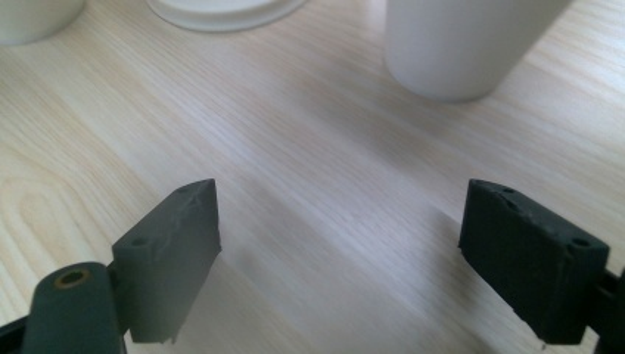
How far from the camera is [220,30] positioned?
0.163 meters

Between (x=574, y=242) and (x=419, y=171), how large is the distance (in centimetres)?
6.5

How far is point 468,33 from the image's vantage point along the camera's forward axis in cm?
10.5

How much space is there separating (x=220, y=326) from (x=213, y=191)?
1.83 inches

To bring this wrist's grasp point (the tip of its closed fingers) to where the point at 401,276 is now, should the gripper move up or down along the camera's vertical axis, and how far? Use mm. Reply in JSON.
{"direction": "down", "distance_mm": 27}

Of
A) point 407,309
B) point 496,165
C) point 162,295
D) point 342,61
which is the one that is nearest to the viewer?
point 162,295

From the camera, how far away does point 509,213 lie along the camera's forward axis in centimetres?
7.3

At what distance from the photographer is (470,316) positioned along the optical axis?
3.97 inches

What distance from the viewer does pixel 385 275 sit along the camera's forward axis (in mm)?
108

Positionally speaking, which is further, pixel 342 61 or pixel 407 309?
pixel 342 61

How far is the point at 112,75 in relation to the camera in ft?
0.508

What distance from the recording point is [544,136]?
0.128 meters

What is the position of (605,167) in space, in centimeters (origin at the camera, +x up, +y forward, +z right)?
(0.3, 12.0, 11.1)

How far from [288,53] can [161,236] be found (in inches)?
4.60

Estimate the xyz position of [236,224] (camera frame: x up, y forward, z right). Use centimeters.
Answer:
(-1.8, 11.8, -2.8)

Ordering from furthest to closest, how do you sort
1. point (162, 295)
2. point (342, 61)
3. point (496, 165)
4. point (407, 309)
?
point (342, 61) > point (496, 165) > point (407, 309) > point (162, 295)

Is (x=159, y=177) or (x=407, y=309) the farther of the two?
(x=159, y=177)

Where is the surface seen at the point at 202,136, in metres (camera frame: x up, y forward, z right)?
(0.017, 0.136, -0.046)

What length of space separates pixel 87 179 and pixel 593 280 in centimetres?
16.2

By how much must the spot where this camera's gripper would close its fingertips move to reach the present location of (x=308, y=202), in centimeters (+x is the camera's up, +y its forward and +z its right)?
(-0.3, 0.8, -1.0)

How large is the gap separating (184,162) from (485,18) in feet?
0.390

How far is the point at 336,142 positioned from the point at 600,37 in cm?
13.5

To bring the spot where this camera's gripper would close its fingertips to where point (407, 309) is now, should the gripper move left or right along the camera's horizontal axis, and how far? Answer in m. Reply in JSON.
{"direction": "right", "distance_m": 0.022}

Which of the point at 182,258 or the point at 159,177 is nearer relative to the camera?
the point at 182,258

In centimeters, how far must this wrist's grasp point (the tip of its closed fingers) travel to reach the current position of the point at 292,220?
1.9

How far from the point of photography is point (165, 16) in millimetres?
171

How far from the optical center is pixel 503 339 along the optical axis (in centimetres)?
9.8
